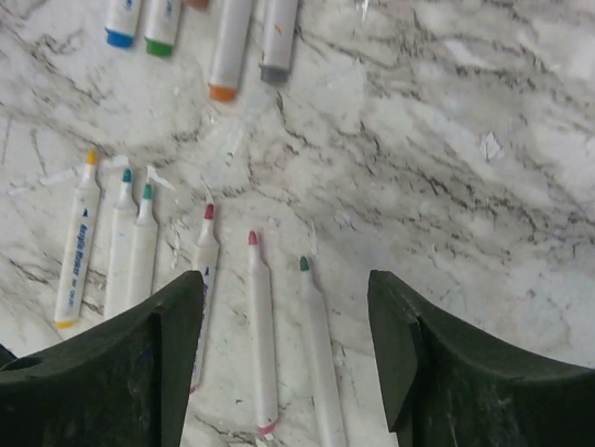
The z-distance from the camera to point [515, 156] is 17 centimeters.
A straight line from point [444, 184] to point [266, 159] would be 8 centimeters long.
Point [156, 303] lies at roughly 11 centimeters from the camera.
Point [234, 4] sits 18 centimeters from the camera.
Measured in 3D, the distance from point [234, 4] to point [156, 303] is 13 centimeters.
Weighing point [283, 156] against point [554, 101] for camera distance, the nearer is point [554, 101].
